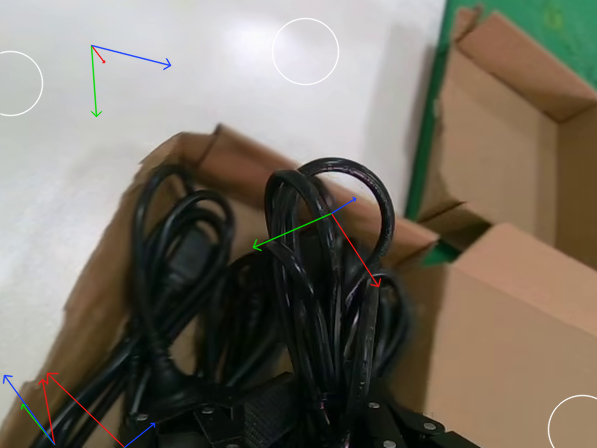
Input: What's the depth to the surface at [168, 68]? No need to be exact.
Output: 327 millimetres
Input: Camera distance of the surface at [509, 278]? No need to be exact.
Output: 325 millimetres
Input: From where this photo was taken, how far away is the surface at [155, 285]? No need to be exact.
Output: 255 millimetres
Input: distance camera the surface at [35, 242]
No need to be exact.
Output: 251 millimetres
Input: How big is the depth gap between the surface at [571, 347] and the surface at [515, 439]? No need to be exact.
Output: 47 millimetres
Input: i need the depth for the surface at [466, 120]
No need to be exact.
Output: 448 millimetres
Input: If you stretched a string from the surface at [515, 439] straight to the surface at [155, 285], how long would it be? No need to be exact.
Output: 262 millimetres
